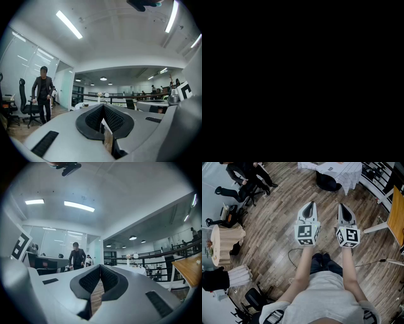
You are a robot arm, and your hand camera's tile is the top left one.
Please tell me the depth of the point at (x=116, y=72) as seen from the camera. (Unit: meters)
4.939 meters.
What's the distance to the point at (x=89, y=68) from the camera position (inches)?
It's about 90.2 inches away.
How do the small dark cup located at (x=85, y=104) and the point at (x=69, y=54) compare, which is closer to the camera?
The small dark cup located at (x=85, y=104), it seems.
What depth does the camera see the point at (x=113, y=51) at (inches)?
I'd estimate 81.0 inches.
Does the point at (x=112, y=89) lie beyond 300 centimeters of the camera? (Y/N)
Y
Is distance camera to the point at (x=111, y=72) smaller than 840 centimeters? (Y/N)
Y
